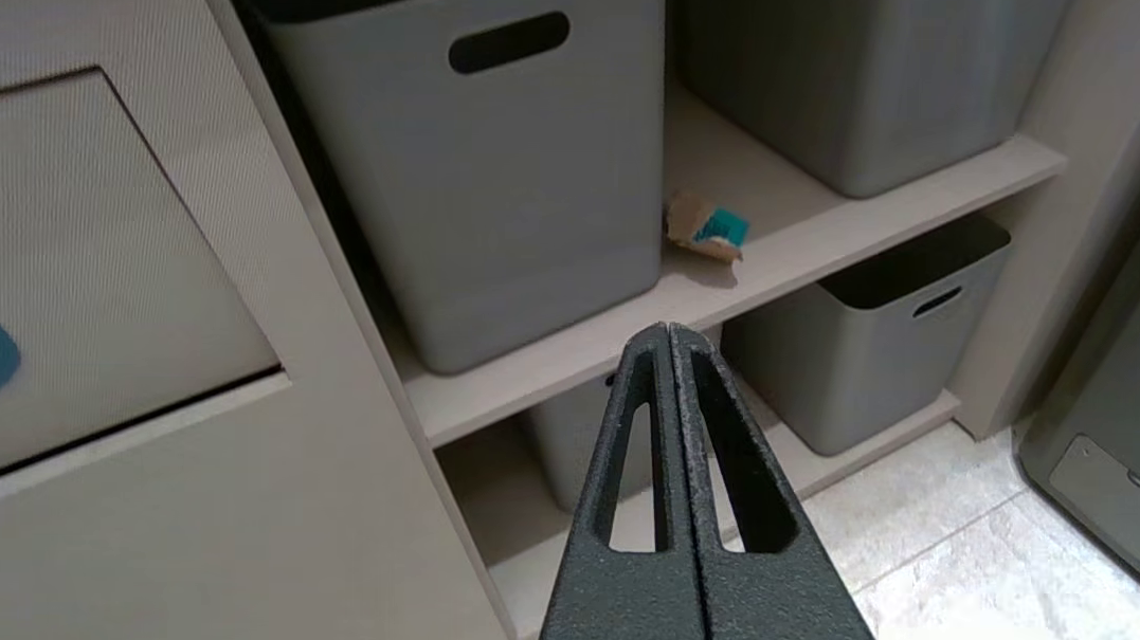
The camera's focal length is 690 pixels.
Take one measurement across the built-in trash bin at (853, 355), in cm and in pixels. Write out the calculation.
Real size ~ 33.4 cm
Edges: (762, 397), (990, 293)
Size in the image = sqrt((990 - 762)**2 + (397 - 293)**2) = 251 px
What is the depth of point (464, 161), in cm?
46.3
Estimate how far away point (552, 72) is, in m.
0.452
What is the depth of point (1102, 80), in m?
0.676
